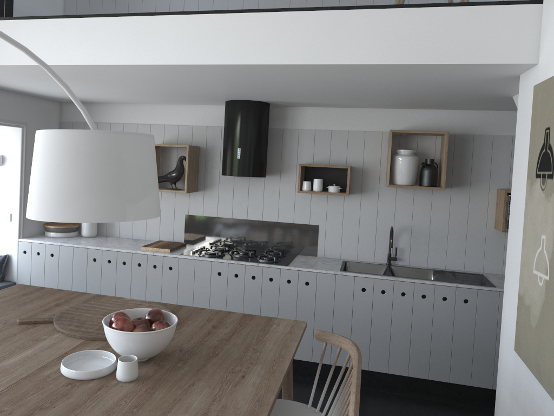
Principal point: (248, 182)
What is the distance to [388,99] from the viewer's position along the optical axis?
3773 millimetres

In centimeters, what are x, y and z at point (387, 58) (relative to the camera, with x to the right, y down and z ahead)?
(72, -64, 248)

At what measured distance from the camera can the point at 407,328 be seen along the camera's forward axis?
149 inches

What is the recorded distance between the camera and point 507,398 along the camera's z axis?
8.10ft

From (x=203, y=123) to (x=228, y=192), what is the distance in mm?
730

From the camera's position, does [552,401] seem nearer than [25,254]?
Yes

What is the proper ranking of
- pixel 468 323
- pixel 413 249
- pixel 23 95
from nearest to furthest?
pixel 468 323
pixel 413 249
pixel 23 95

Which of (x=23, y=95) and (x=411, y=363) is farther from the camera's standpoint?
(x=23, y=95)

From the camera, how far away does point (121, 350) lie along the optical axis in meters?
1.93

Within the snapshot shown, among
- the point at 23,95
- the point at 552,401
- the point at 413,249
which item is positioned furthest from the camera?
the point at 23,95

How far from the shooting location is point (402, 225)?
14.1 ft

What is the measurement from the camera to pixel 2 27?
3070 mm

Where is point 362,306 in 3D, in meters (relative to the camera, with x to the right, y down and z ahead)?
(0.92, 1.00, 3.85)

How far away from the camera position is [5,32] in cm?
306

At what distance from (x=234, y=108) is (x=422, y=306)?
7.43 ft

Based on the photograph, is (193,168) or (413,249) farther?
(193,168)

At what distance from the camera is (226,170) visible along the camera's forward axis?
4.31m

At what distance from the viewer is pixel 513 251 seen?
2527 millimetres

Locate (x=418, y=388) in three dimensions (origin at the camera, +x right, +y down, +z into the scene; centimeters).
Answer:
(134, 162, 377)

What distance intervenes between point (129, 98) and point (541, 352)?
378 cm

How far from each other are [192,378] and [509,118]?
11.6 feet

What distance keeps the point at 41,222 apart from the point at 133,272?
1327 mm

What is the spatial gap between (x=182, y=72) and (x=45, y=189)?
5.59 ft
